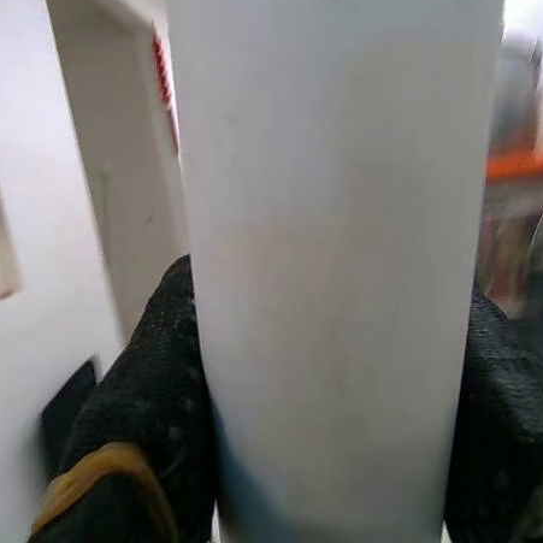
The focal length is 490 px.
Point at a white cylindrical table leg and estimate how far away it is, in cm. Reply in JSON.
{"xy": [332, 231], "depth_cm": 5.3}
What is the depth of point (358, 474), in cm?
5.7
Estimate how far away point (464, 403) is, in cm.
6.2
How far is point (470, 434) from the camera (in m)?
0.060
